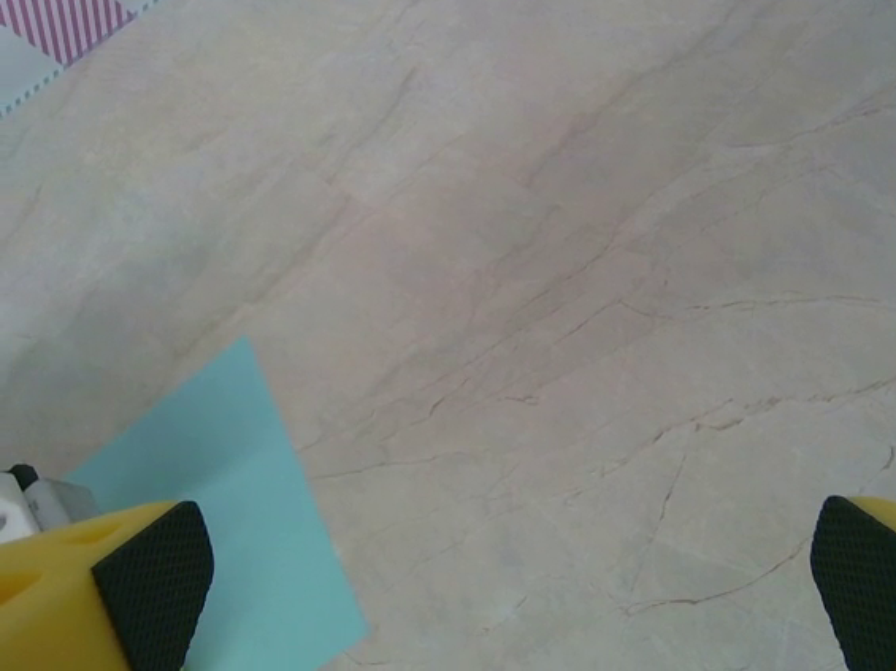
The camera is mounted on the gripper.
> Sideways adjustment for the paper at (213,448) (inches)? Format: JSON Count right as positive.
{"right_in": -6.8}
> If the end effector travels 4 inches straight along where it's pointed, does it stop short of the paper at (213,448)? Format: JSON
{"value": true}
